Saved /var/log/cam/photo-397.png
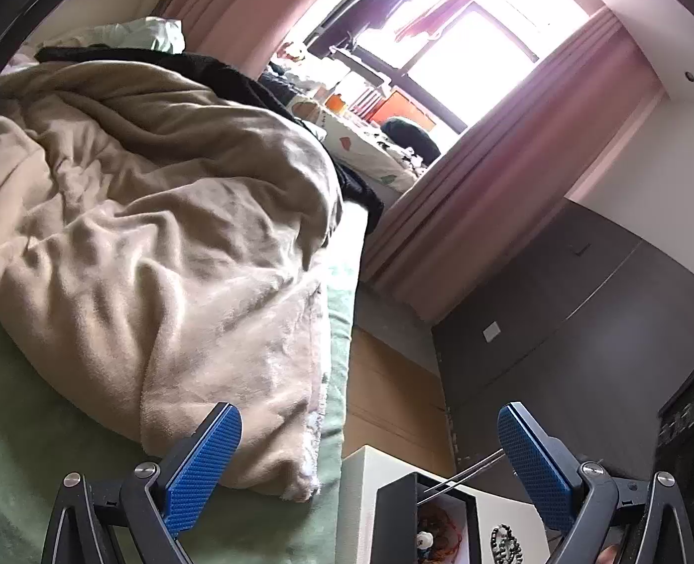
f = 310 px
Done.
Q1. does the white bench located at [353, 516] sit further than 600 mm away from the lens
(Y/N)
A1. N

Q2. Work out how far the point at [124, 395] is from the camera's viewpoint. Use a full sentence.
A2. Along the camera's viewing axis, the point at [124, 395] is 148 mm out.

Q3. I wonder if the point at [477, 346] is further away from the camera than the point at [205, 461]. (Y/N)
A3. Y

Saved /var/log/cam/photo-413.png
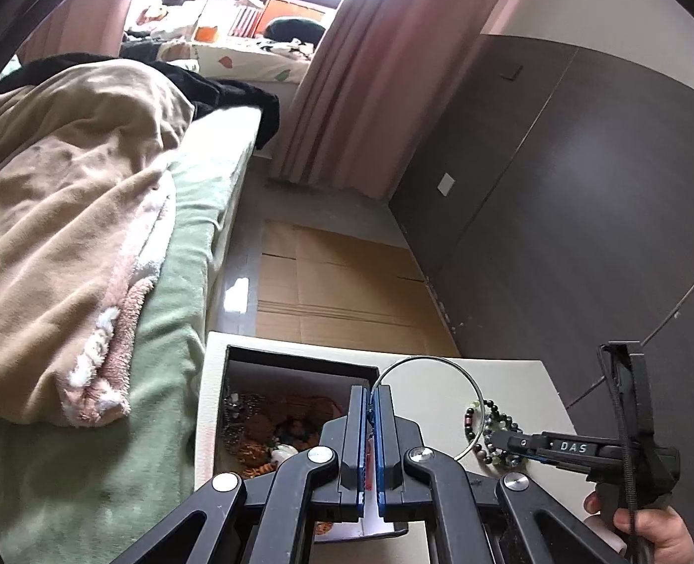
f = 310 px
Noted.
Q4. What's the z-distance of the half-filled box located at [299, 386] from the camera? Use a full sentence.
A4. Relative to the camera, the half-filled box located at [299, 386] sits at a depth of 197 mm.

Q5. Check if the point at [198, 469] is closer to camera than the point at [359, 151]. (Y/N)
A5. Y

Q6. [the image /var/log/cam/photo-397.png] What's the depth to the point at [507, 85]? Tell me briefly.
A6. The point at [507, 85] sits 1952 mm from the camera.

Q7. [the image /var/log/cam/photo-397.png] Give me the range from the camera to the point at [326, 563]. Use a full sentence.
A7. The range from the camera to the point at [326, 563] is 184 mm.

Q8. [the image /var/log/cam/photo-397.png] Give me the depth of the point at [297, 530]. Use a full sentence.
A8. The distance between the lens and the point at [297, 530] is 199 mm.

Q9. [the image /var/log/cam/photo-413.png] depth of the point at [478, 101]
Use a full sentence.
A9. From the look of it, the point at [478, 101] is 1110 mm from the camera.

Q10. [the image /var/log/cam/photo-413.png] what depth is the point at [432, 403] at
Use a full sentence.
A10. Looking through the camera, the point at [432, 403] is about 273 mm away.

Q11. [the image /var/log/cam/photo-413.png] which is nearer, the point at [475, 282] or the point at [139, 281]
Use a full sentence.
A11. Depth-wise, of the point at [475, 282] and the point at [139, 281], the nearer is the point at [139, 281].

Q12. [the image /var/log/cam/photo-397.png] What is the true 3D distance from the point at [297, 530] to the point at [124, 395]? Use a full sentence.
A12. Going straight from the point at [297, 530] to the point at [124, 395] covers 182 mm.

